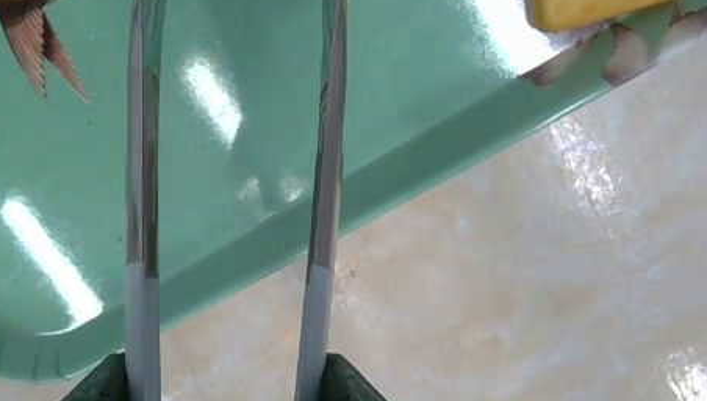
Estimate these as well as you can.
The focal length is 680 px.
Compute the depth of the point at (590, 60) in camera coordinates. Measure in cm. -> 19.8
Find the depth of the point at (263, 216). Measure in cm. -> 22.0
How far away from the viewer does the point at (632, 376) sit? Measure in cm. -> 24.4
